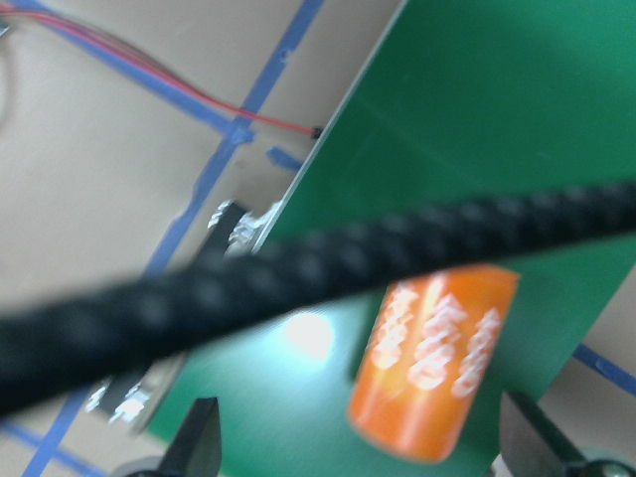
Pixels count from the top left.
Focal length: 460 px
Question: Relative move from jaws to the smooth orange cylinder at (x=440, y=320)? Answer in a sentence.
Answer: Head 3.4 cm to the right, 2.3 cm up and 2.4 cm forward.

